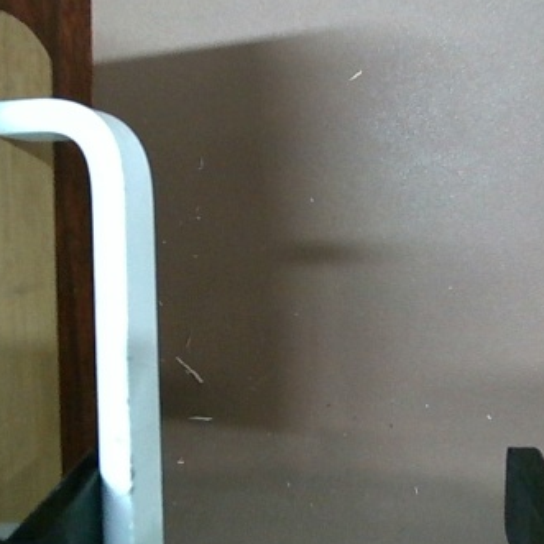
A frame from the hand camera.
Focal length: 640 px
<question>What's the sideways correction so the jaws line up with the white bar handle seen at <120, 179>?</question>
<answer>Left 3.7 centimetres</answer>
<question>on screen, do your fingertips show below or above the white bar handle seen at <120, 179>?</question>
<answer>Below</answer>
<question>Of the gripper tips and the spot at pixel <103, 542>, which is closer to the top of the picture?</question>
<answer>The gripper tips</answer>
